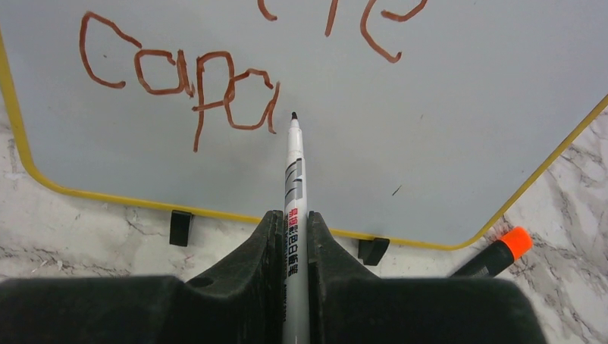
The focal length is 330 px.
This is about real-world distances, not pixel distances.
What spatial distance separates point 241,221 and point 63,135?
0.13 m

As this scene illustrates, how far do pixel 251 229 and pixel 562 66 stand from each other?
24.3cm

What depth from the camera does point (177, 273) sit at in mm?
253

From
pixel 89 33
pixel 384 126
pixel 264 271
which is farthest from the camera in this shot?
pixel 384 126

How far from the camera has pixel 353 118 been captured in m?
0.20

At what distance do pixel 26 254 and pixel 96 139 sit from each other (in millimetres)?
108

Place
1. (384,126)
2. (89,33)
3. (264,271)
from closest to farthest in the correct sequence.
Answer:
(264,271)
(89,33)
(384,126)

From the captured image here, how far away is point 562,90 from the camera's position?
0.664 ft

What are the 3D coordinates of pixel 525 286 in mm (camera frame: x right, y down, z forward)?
(237, 123, 342)

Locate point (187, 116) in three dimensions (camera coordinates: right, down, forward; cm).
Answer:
(-6.9, -3.3, 19.5)

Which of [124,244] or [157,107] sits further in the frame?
[124,244]

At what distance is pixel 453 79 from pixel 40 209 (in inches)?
11.61

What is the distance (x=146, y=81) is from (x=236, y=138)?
0.193 ft

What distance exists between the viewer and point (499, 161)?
0.772ft

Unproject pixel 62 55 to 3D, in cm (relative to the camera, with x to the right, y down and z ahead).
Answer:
(-12.3, -5.9, 16.8)

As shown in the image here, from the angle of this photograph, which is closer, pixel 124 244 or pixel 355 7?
pixel 355 7

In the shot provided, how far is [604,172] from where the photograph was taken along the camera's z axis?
421 mm

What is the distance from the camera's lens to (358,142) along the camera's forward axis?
0.707 feet

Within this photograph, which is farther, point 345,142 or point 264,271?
point 345,142

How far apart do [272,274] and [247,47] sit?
0.12 m

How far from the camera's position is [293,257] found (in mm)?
120

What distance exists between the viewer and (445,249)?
298 mm

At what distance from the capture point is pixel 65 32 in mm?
161
